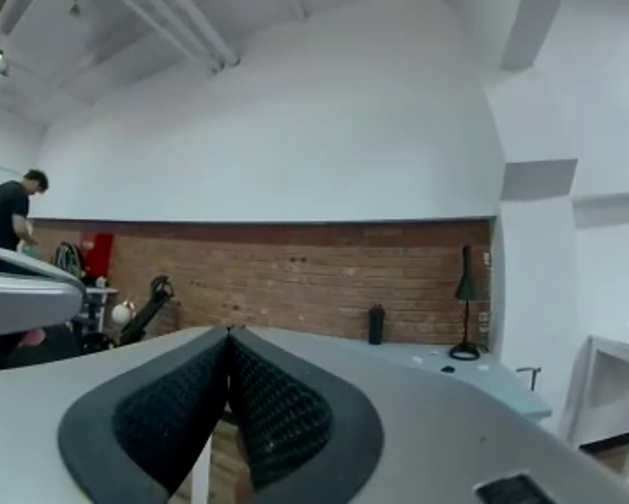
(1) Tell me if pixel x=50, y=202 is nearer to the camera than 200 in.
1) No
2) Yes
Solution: 2
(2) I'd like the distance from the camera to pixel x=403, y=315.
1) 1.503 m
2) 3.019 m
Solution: 1
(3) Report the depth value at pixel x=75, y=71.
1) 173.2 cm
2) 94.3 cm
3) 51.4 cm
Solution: 1
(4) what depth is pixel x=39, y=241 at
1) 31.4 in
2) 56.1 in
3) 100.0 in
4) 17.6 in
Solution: 3
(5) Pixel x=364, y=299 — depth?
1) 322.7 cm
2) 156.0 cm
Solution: 2
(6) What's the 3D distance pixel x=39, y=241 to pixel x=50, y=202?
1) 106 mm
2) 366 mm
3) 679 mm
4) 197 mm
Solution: 3
